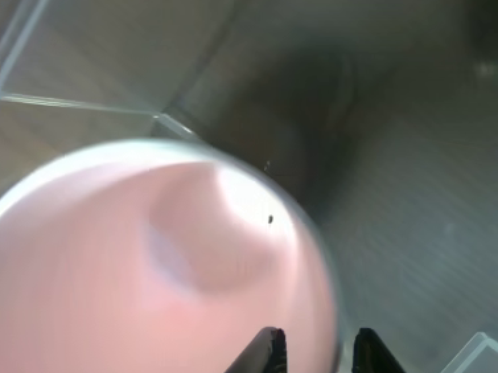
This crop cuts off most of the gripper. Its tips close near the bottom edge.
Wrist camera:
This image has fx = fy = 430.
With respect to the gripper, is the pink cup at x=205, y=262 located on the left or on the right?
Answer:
left
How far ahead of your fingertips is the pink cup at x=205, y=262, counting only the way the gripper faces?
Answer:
approximately 5.7 centimeters
